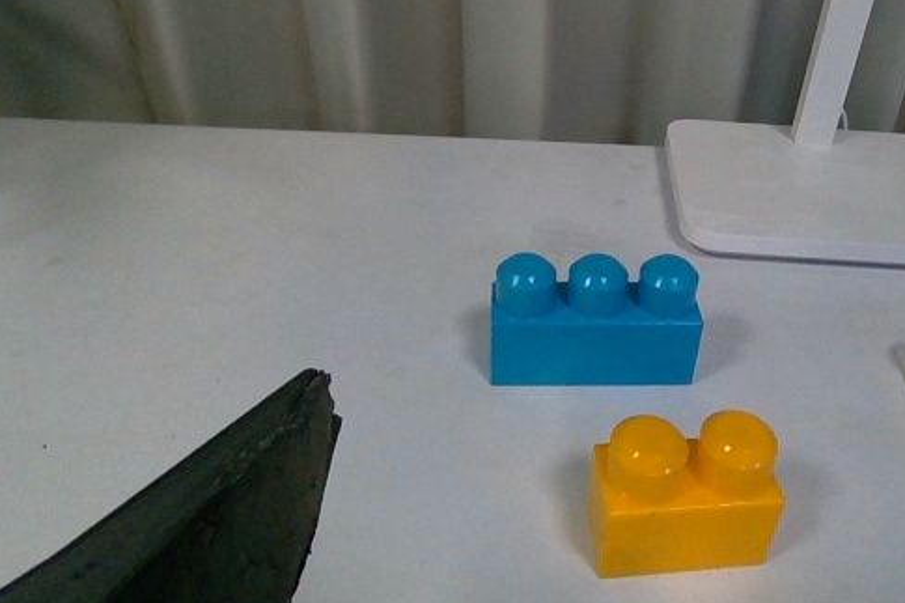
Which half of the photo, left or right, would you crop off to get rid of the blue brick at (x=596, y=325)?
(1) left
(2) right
(2)
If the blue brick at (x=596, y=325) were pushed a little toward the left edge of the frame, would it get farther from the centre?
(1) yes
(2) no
(2)
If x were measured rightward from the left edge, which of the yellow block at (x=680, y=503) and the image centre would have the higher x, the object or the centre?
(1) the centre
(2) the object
(2)
